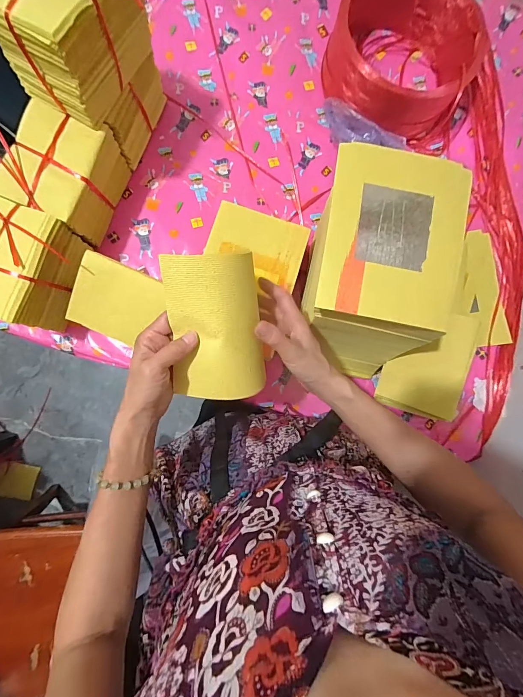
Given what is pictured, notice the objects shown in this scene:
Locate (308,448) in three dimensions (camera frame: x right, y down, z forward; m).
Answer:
(0.059, 0.125, 0.436)

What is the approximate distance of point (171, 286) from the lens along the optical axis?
328 millimetres

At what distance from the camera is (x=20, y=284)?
1.513 feet

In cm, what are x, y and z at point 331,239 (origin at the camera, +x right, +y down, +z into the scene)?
(8.4, -13.4, 41.0)

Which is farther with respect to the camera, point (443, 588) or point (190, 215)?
point (190, 215)

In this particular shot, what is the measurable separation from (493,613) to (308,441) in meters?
0.262

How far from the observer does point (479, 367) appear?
0.673 m

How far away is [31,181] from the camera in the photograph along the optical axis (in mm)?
479

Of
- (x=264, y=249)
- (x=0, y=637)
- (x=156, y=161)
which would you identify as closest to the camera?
(x=264, y=249)

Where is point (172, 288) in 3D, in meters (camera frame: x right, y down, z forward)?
(-0.088, -0.060, 0.329)

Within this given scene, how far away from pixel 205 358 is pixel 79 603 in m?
0.253

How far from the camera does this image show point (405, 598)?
206mm

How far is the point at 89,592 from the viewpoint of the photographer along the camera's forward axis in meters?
0.321

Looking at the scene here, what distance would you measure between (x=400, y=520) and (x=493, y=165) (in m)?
0.786

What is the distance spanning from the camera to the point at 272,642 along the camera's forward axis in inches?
7.56

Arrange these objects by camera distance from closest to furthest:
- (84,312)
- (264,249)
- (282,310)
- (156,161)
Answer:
(282,310) < (84,312) < (264,249) < (156,161)

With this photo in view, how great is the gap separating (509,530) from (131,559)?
1.198 ft

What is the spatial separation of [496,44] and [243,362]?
93.6 centimetres

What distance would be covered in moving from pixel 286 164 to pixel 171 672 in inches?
28.33

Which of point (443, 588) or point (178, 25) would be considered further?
point (178, 25)

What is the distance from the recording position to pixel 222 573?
0.234 meters

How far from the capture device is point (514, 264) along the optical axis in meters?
0.694

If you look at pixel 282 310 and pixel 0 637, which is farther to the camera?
pixel 0 637
